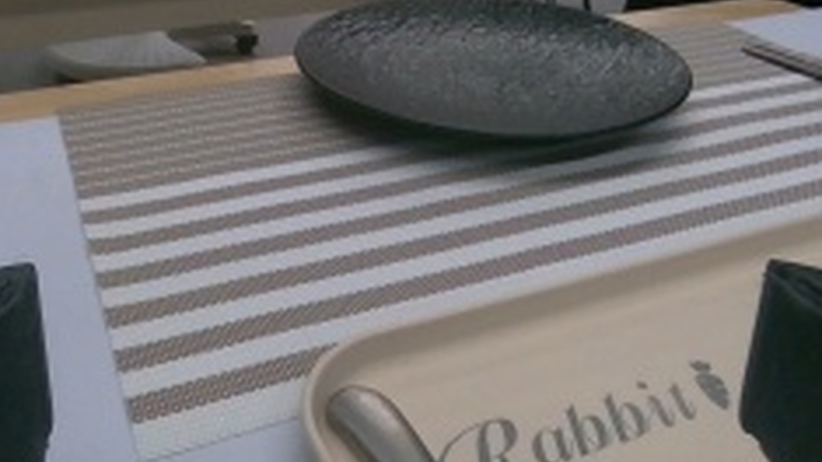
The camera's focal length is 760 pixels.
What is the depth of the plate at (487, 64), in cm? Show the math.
Physical size: about 20.1 cm
Edge pixels: (302, 66), (687, 66)
Size in pixels = 687 - 302 = 385 px
Depth = focal length * physical size / size in pixels = 760 * 20.1 / 385 = 39.7 cm
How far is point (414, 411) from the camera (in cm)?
21.9
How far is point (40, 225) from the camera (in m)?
0.305
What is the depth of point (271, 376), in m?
0.234
